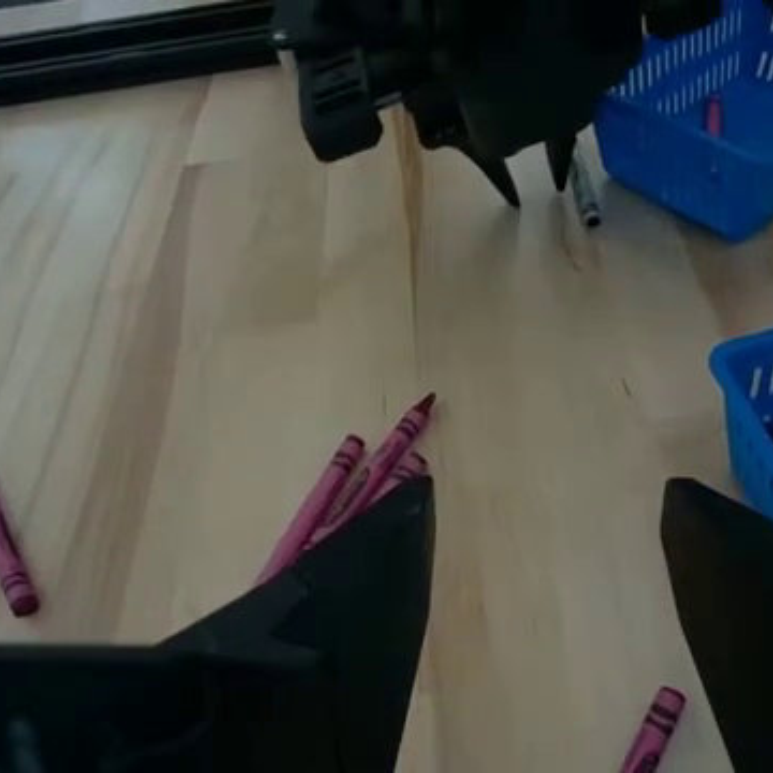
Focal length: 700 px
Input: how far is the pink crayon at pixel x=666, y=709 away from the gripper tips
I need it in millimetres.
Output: around 131 millimetres
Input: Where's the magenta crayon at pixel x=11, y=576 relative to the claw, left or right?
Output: left
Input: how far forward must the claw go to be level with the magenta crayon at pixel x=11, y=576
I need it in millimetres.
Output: around 119 millimetres
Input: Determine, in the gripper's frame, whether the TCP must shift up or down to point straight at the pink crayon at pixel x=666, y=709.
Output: down
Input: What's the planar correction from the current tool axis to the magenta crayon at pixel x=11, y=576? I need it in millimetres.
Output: 188 millimetres to the left and 95 millimetres down
